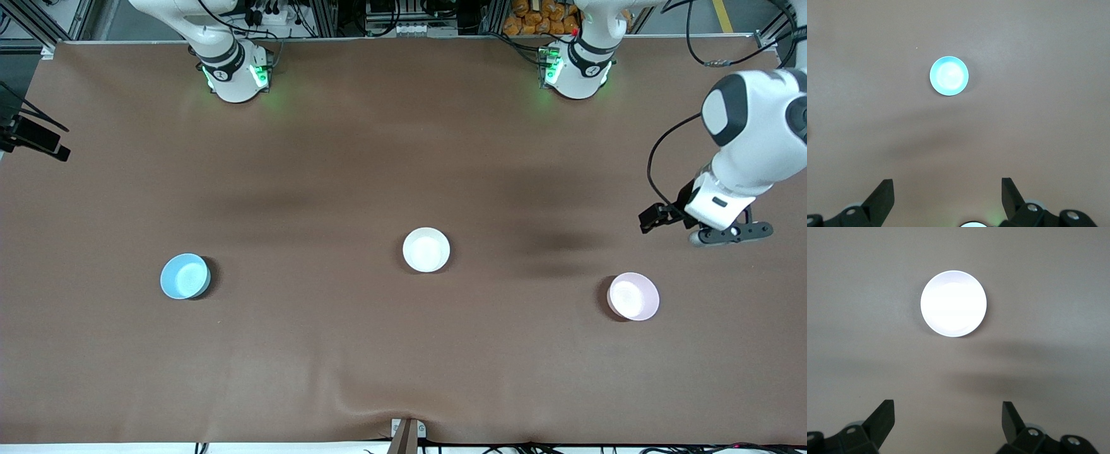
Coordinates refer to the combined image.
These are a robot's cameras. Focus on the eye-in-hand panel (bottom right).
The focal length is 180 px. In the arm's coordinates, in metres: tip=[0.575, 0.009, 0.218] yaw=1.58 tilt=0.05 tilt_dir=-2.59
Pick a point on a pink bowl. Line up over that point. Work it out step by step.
Pink bowl: at (954, 304)
Spot straight below the gripper: (958, 367)
Offset right in the image: about -0.005 m
Offset up in the image: about 0.130 m
Image right, in the arm's axes = (cos(yaw), sin(yaw)) = (cos(1.58), sin(1.58)) = (-0.009, 1.000)
Image up, in the arm's axes = (-sin(yaw), cos(yaw)) = (-1.000, -0.009)
Move = offset right * image right + offset up * image up = -0.005 * (-0.009, 1.000) + 0.130 * (-1.000, -0.009) = (-0.130, -0.006) m
Goal = tip + move = (0.575, 0.009) + (-0.130, -0.006) = (0.445, 0.003) m
Length of the move = sqrt((-0.130)^2 + (-0.006)^2) = 0.130 m
Lined up to begin with (within 0.02 m)? 0.130 >= 0.02, so no
